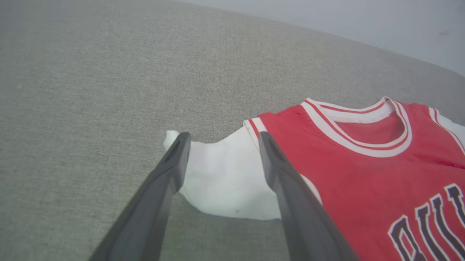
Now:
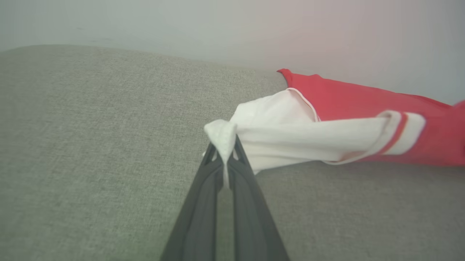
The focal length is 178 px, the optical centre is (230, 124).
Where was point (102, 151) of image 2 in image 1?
[82, 38]
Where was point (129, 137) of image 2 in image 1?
[100, 31]
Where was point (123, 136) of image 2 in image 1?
[96, 31]
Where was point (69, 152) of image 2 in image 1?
[60, 38]
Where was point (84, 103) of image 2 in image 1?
[67, 16]
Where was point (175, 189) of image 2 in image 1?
[130, 54]
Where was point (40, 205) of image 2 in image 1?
[46, 60]
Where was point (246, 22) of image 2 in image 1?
out of view
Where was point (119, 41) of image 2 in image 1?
out of view
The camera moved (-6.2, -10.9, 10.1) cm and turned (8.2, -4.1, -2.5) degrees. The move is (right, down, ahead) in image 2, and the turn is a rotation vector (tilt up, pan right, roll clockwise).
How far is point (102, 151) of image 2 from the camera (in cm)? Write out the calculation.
In image 1: (82, 38)
Lens distortion: too large to triangulate
Depth ≈ 14.6 cm
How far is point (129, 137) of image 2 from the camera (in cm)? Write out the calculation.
In image 1: (100, 31)
Lens distortion: small
Corrected for the turn = (100, 31) rotated by (-8.2, 4.1, 2.5) degrees = (129, 60)
Disparity in y = 60 - 137 = -77 px
Pixels from centre = 60 - 124 = -64 px
Depth = (focal length * move down - pixels from centre * move ahead) / disparity = (178 * (-10.9) - (-64) * 10.1) / (-77) = (-1940.2 - (-646.4)) / (-77) = -1293.8 / (-77) = 16.8 cm
